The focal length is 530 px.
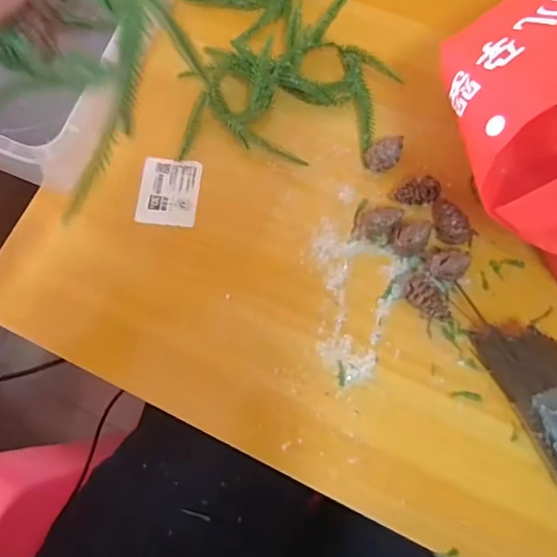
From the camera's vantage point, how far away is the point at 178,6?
1.528ft

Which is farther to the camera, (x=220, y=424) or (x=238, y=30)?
(x=238, y=30)

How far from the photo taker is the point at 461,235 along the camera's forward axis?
405 mm

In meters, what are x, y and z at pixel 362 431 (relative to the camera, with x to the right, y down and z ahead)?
(0.055, 0.103, 0.384)

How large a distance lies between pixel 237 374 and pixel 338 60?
0.279 m

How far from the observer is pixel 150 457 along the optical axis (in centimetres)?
42.4

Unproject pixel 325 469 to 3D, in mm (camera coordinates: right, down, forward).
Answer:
(29, 127, 376)

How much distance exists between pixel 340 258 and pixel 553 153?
15.6 centimetres

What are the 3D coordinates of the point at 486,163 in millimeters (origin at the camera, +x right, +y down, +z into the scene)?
(113, -65, 303)

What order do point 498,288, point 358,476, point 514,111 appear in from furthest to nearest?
point 498,288 > point 358,476 > point 514,111

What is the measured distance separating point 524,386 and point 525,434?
0.034 metres

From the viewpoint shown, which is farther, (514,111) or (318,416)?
(318,416)

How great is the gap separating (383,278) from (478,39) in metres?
0.174

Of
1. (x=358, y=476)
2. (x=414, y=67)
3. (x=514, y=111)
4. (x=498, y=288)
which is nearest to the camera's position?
(x=514, y=111)

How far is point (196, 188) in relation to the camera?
16.73 inches

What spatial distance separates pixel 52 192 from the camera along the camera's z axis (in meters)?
0.414

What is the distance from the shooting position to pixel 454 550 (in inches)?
14.68

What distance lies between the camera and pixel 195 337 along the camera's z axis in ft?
1.297

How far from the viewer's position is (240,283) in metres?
0.405

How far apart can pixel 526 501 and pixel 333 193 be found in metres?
0.246

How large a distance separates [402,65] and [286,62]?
109 millimetres

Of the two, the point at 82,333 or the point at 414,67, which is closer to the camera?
the point at 82,333

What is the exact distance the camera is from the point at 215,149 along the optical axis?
431mm
